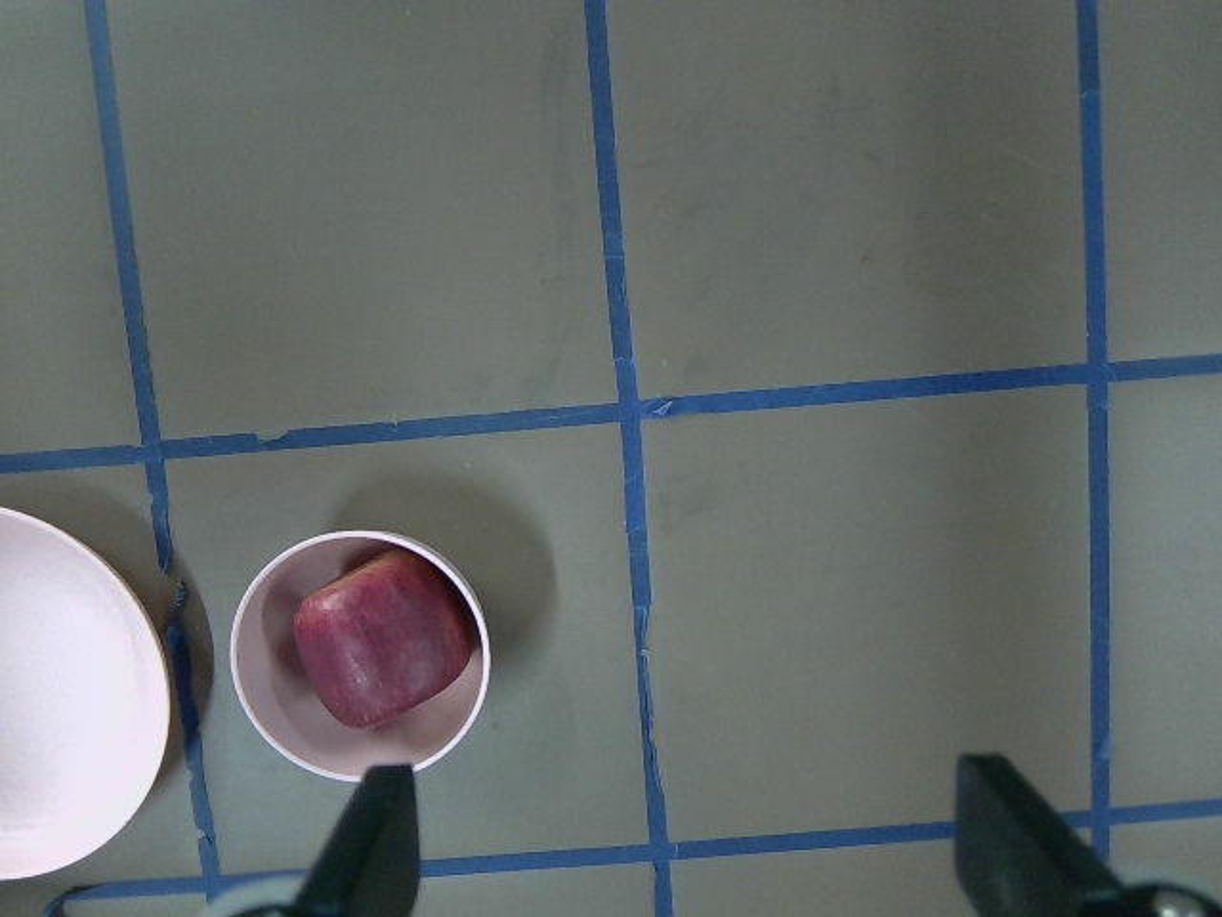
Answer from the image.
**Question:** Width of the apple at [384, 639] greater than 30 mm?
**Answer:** Yes.

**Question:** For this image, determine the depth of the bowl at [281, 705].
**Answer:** Approximately 420 mm.

